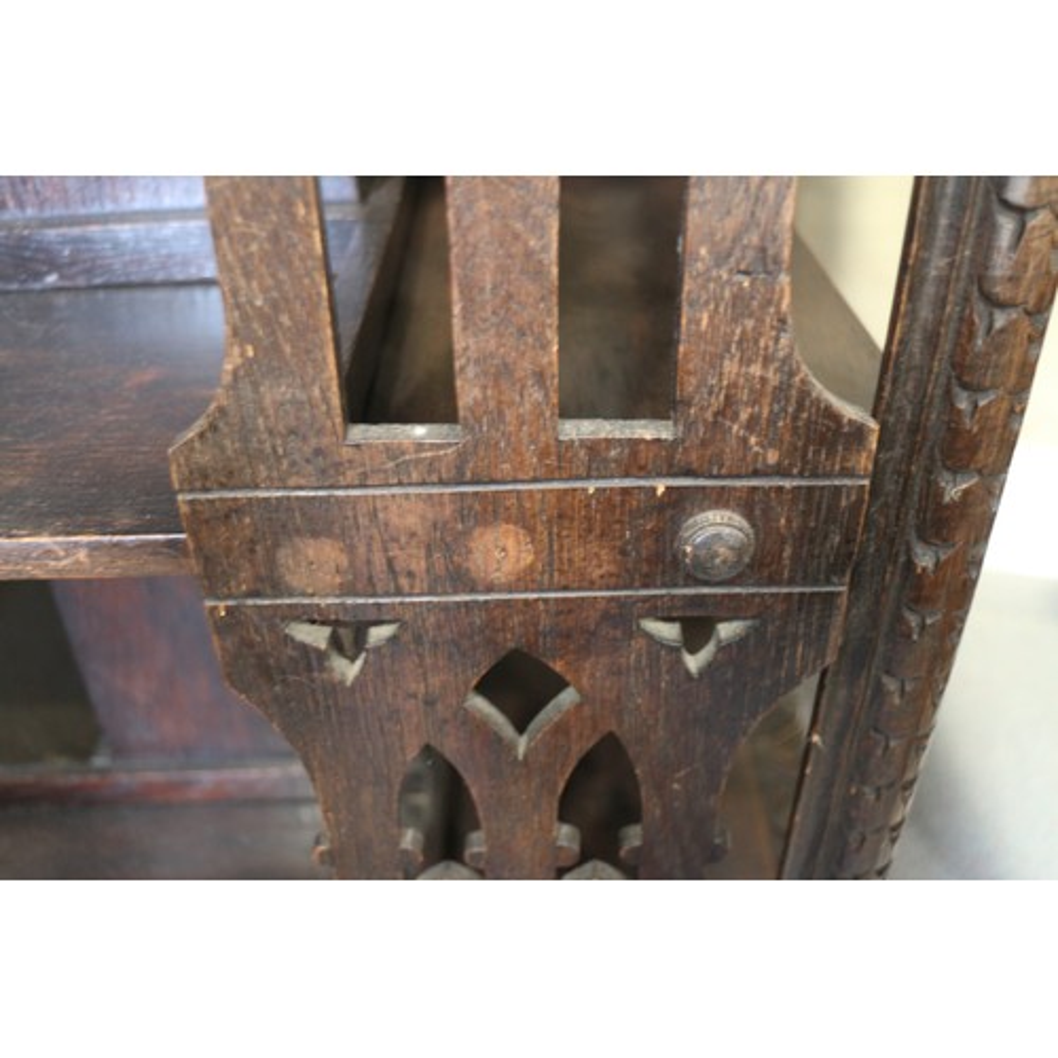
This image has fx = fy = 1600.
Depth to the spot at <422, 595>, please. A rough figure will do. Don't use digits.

nineteen inches

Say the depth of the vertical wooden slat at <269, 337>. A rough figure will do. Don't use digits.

seventeen inches

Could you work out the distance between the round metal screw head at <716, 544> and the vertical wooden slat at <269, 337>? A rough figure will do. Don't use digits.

five inches

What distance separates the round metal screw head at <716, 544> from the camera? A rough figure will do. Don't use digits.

eighteen inches

